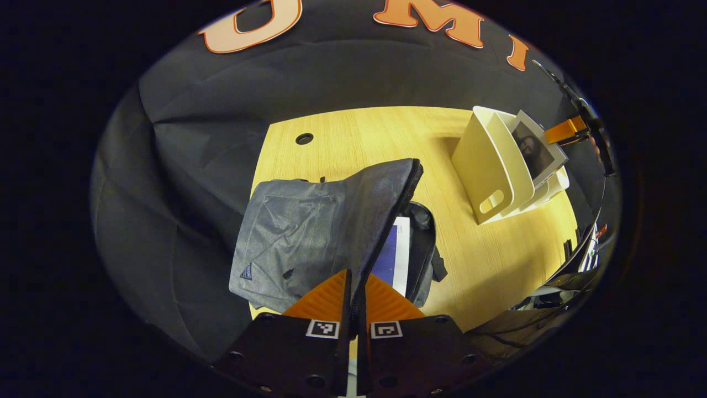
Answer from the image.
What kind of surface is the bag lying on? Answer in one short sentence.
It is lying on a light wood-grain tabletop.
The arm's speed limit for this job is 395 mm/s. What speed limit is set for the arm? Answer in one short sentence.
The arm's speed limit is 395 mm/s.
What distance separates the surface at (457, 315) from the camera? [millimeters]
248 millimeters.
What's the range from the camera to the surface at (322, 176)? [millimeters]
414 millimeters.
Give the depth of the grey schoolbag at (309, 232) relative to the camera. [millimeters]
319 millimeters.
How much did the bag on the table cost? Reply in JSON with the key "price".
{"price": "can't tell from the photo"}
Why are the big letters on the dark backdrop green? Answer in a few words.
They're orange, not green.
